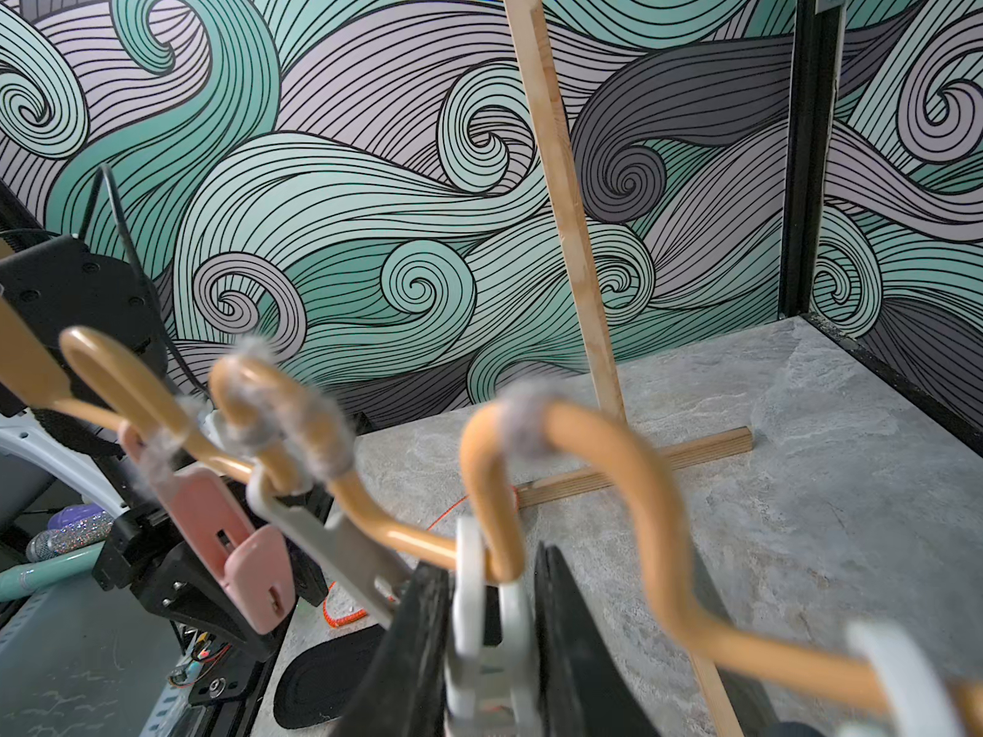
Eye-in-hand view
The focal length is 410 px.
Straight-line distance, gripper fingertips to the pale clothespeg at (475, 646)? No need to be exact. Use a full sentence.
Right now, the pale clothespeg at (475, 646) is 0.02 metres from the gripper tips.
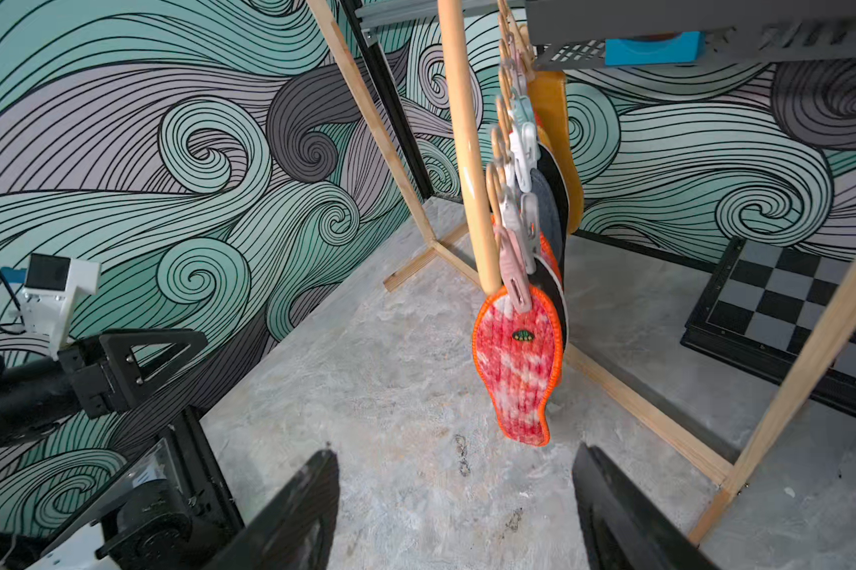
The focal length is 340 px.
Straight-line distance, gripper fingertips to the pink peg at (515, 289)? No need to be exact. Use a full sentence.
Right now, the pink peg at (515, 289) is 0.16 metres from the gripper tips.
